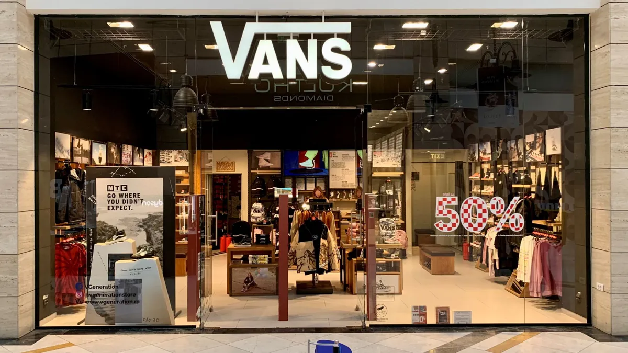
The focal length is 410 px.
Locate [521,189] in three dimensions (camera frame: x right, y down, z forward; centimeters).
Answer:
(250, 16, 500)

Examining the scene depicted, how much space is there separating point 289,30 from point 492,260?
3525mm

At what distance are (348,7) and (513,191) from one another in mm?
2917

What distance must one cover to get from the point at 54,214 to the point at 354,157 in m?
6.00

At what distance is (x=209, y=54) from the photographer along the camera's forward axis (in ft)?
15.8

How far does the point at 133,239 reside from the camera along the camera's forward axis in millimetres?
4793

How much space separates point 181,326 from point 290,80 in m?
3.12

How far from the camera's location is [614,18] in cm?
445

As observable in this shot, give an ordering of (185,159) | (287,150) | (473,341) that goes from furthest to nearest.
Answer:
1. (287,150)
2. (185,159)
3. (473,341)

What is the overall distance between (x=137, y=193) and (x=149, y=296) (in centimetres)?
118

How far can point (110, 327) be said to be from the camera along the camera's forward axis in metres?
4.70

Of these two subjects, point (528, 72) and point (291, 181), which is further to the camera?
point (291, 181)

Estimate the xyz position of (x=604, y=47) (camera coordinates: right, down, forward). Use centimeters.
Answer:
(317, -141, 453)

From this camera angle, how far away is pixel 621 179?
443cm

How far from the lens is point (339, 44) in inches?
187

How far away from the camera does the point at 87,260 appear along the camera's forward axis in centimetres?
481

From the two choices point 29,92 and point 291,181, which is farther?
point 291,181

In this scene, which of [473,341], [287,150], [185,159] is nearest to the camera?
[473,341]

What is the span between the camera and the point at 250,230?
6.69 meters

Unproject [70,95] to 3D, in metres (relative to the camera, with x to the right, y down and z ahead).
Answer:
(-2.88, -0.96, 4.91)

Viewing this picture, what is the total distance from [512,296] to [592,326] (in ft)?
2.81

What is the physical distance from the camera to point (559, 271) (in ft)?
16.4

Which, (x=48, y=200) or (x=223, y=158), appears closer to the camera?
(x=48, y=200)
